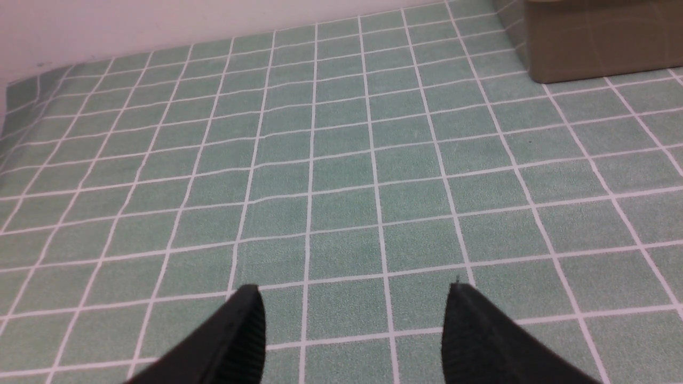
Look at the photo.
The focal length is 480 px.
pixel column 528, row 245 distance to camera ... 28.7 cm
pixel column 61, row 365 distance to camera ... 27.7 cm
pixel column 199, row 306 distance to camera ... 29.2 cm
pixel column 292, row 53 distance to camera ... 51.1 cm
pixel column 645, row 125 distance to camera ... 34.6 cm
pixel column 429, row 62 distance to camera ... 45.5 cm
